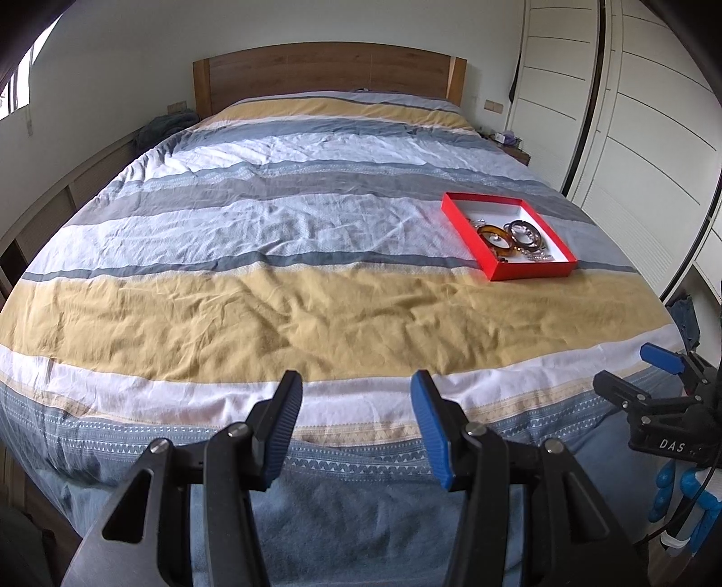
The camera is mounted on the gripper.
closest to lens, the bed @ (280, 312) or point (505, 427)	point (505, 427)
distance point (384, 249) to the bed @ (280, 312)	18.4 cm
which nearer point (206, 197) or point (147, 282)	point (147, 282)
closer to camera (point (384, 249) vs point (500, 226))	point (384, 249)
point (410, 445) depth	21.3 cm
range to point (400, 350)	28.3 cm
